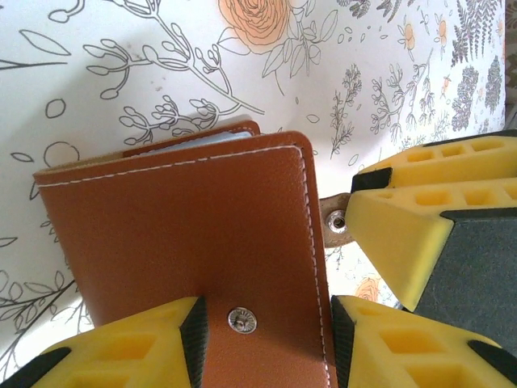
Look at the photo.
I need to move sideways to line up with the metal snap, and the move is eight millimetres to the left.
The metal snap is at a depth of ninety-one millimetres.
